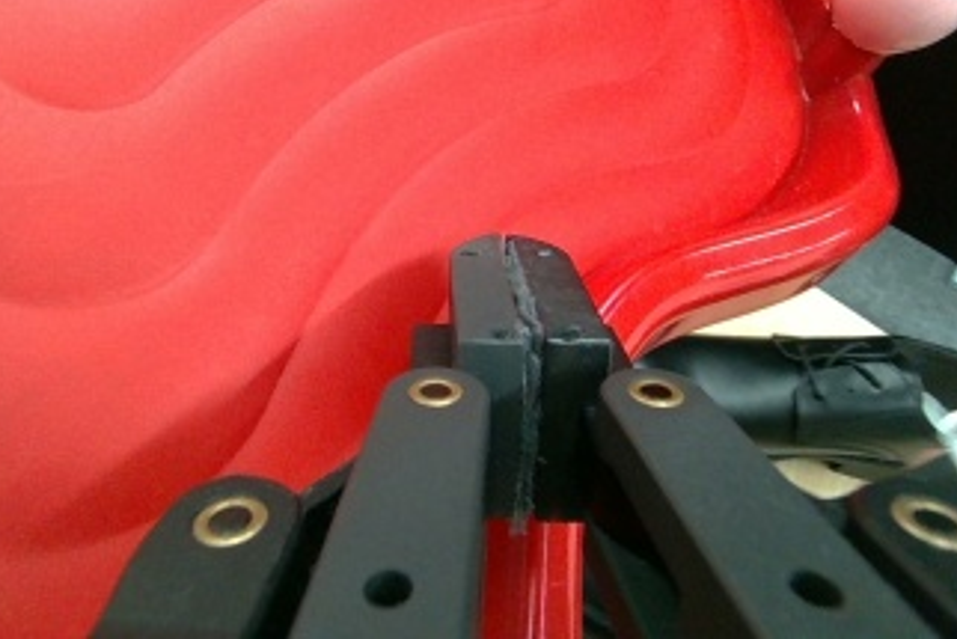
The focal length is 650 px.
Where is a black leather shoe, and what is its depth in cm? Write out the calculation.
Pixel: (821, 393)
Opposite edges: (832, 340), (832, 465)
Size in pixels = 465 - 340 = 125 px
Physical size ~ 8.2 cm
Depth = focal length * physical size / size in pixels = 650 * 8.2 / 125 = 42.6 cm
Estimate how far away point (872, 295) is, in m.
1.481
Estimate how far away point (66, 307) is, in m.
0.094
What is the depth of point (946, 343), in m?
1.446
